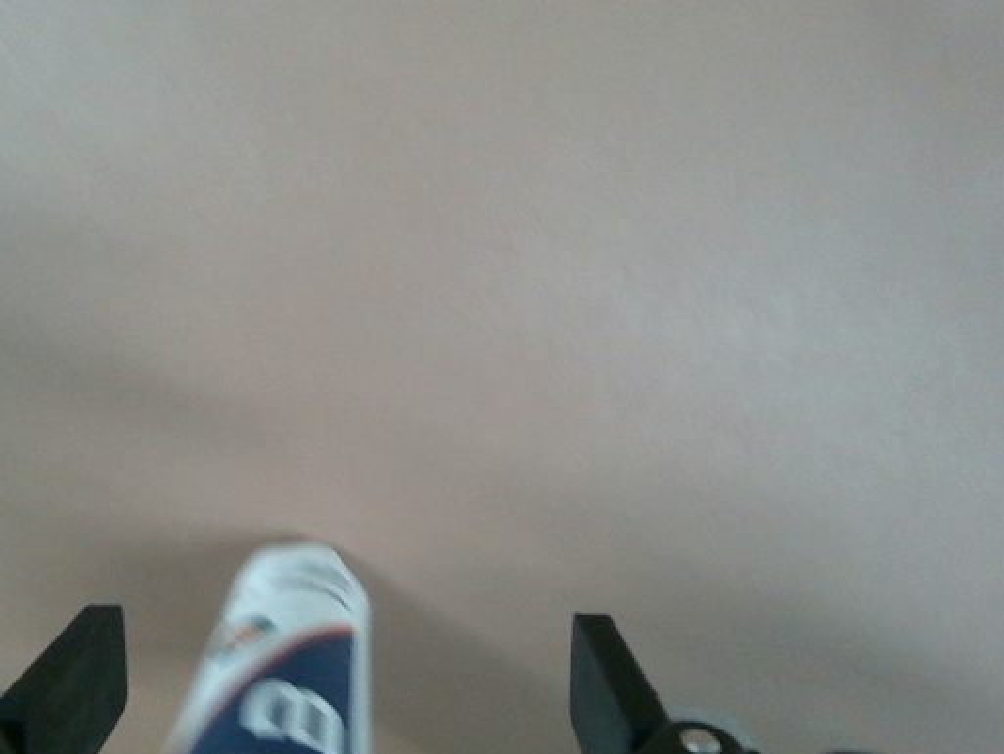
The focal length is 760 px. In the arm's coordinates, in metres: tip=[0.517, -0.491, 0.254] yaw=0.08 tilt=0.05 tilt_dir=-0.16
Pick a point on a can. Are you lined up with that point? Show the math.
Can: at (267, 747)
Going straight down, the gripper lands at: (358, 435)
Error right in the image ≈ -0.031 m
Error up in the image ≈ -0.075 m
Image right, in the arm's axes = (cos(yaw), sin(yaw)) = (cos(0.08), sin(0.08)) = (0.997, 0.080)
Image up, in the arm's axes = (-sin(yaw), cos(yaw)) = (-0.080, 0.997)
Move = error right * image right + error up * image up = -0.031 * (0.997, 0.080) + (-0.075) * (-0.080, 0.997) = (-0.025, -0.077) m
Target = tip + move = (0.517, -0.491) + (-0.025, -0.077) = (0.492, -0.568) m
Distance to move = sqrt((-0.025)^2 + (-0.077)^2) = 0.081 m
Lined up (within 0.02 m)? 0.081 >= 0.02, so no
